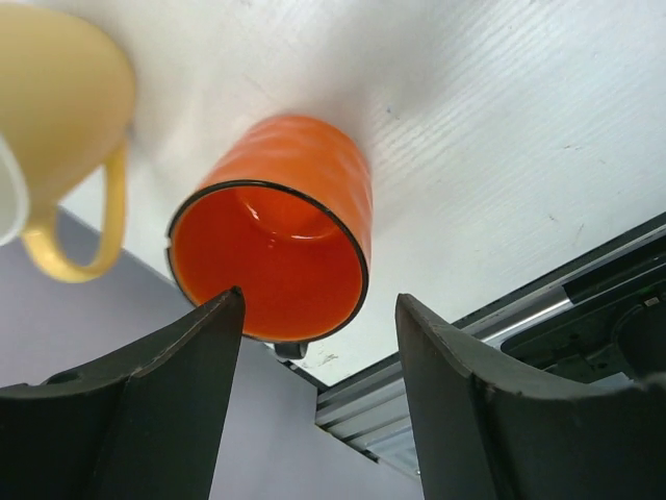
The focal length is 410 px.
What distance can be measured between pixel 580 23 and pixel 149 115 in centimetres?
21.7

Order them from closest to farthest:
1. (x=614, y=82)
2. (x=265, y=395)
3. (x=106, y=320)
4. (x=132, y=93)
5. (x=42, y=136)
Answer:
(x=42, y=136) < (x=614, y=82) < (x=132, y=93) < (x=106, y=320) < (x=265, y=395)

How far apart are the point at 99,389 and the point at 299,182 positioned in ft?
0.340

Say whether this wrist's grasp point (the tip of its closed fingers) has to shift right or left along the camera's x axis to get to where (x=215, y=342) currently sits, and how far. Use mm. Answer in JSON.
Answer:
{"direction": "left", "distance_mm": 28}

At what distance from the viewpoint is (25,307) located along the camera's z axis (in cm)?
27.4

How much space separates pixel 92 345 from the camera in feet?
0.957

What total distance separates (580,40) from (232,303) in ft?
0.613

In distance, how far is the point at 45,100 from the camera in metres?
0.152

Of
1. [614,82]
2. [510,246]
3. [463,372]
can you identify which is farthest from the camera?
[510,246]

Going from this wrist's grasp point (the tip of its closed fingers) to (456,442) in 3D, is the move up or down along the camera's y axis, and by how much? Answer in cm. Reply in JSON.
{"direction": "down", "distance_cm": 1.8}

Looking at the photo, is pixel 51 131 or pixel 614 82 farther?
pixel 614 82

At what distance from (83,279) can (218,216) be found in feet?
0.226

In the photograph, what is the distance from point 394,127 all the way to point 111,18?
150mm

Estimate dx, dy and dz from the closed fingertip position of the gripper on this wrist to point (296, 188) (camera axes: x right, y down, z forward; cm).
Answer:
(-0.8, -4.1, 0.0)

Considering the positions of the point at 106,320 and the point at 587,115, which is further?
the point at 106,320

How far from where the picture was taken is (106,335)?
302mm

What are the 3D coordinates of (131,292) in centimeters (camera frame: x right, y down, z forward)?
(-15.8, 3.0, 32.4)

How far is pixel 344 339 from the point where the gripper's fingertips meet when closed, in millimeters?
180

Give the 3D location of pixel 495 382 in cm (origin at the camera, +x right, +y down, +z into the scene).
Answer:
(2.8, 2.2, 7.0)

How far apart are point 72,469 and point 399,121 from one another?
197 millimetres

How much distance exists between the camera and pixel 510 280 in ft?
0.874

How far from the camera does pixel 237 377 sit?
363 millimetres

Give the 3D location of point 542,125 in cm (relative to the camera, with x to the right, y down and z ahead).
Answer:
(10.7, -6.5, 20.4)

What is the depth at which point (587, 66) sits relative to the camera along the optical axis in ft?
0.608

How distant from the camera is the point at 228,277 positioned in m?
0.210

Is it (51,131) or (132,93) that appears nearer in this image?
(51,131)

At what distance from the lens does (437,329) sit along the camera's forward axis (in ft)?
0.343
